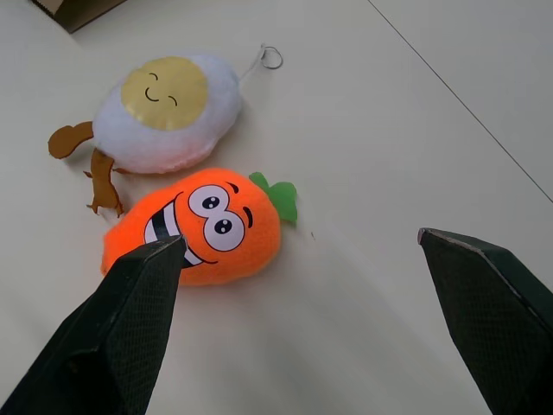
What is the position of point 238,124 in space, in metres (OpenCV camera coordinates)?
(-0.023, -0.057, 0.232)

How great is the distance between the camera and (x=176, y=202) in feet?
0.58

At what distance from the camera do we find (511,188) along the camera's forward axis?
10.55 inches

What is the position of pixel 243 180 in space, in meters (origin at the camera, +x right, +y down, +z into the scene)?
(-0.016, -0.015, 0.192)

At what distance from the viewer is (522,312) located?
0.202 feet

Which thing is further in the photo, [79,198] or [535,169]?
[535,169]

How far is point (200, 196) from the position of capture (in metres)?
0.18

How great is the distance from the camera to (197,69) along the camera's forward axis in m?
0.20

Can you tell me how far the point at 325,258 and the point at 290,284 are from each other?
0.092ft

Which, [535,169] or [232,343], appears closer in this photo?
[232,343]

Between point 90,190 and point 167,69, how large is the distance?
8.4 cm

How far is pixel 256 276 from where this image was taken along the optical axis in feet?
0.66

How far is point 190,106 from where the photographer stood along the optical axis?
19.8cm

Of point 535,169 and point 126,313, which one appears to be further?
point 535,169

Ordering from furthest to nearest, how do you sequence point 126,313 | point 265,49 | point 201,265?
point 265,49 > point 201,265 > point 126,313

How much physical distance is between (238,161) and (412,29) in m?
0.21

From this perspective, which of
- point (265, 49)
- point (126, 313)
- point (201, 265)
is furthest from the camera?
point (265, 49)

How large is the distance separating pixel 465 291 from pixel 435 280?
0.02 metres

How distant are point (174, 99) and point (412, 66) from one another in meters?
0.21

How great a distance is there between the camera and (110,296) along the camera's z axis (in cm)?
6.5

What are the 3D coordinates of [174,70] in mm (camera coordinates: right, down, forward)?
(-57, -80, 198)

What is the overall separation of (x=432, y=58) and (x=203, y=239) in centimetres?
25.8

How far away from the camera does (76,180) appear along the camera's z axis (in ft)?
0.66
